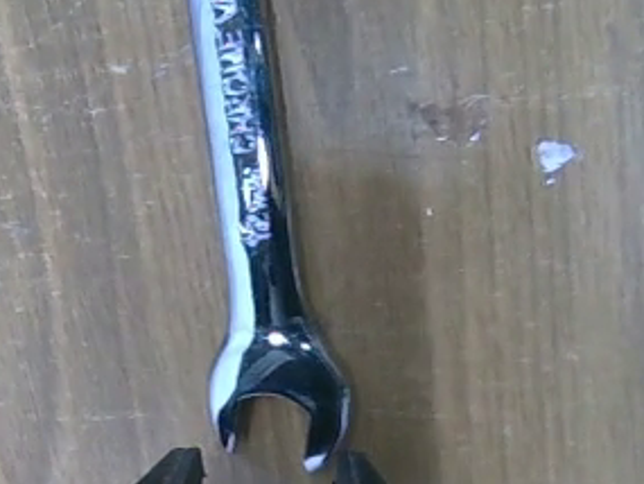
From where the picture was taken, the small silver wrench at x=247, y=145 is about 144 mm away.
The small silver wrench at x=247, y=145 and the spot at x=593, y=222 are 55 mm apart.
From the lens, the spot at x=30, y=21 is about 149 mm away.
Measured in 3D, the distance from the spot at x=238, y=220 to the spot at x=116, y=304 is 28 mm.
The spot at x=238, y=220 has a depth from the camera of 147 mm.
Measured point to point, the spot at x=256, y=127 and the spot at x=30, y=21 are 42 mm apart.
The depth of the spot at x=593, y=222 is 139 mm.
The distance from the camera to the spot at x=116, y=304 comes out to 155 mm.
